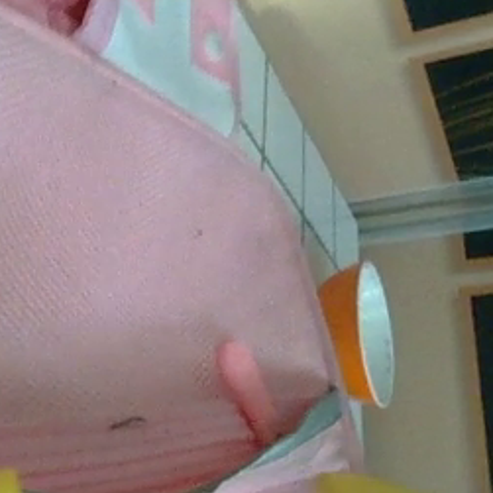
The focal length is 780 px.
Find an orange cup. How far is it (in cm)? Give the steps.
Position in the image: (354, 301)
Edge pixels: (345, 270), (379, 406)
Apparent size = √((379 - 345)² + (406 - 270)²) = 140 px
True size ≈ 11.4 cm
Distance = focal length · true size / apparent size = 780 · 11.4 / 140 = 63.5 cm
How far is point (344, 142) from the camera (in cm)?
81.8
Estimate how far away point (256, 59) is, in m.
0.628
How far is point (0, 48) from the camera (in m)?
0.187
